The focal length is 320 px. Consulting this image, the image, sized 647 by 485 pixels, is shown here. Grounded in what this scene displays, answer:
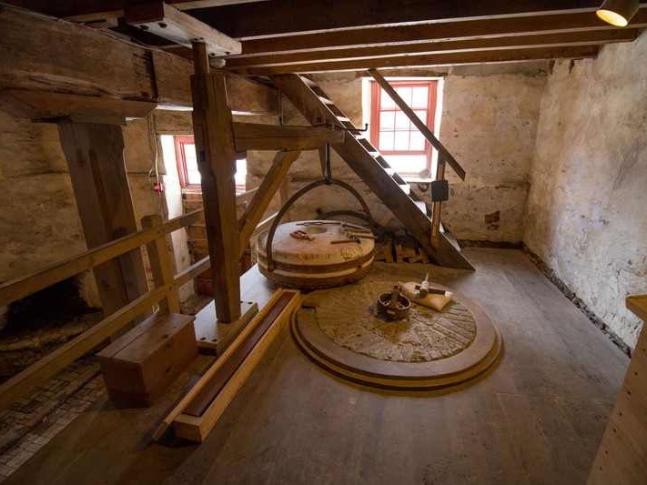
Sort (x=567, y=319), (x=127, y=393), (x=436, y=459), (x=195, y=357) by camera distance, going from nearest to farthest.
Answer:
1. (x=436, y=459)
2. (x=127, y=393)
3. (x=195, y=357)
4. (x=567, y=319)

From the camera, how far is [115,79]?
248 centimetres

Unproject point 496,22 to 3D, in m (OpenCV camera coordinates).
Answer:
(1.50, -1.91, 2.79)

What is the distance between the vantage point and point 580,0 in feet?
7.36

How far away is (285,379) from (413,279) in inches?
88.5

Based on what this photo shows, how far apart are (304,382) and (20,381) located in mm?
1667

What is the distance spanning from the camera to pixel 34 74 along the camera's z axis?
1.93 metres

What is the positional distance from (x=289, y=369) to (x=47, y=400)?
193 inches

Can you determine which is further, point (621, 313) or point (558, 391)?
point (621, 313)

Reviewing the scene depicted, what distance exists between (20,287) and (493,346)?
10.7ft

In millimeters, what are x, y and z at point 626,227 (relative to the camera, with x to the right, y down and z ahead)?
(2736, -131, 2899)

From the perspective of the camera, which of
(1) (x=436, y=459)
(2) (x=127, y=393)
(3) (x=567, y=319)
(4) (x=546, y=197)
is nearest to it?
(1) (x=436, y=459)

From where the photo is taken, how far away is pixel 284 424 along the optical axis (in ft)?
6.98

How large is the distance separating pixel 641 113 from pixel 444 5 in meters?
2.03

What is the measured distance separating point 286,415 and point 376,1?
121 inches

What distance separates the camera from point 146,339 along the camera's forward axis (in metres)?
2.29

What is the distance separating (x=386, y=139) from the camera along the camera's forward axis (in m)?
5.94

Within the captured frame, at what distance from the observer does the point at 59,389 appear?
5339 mm

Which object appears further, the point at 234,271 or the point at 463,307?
the point at 463,307

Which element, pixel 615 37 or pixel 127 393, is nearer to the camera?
pixel 127 393

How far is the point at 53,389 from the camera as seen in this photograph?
17.5 ft

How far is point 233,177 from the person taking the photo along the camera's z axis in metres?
2.57

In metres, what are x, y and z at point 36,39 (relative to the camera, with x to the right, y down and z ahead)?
(-1.70, -1.20, 1.92)
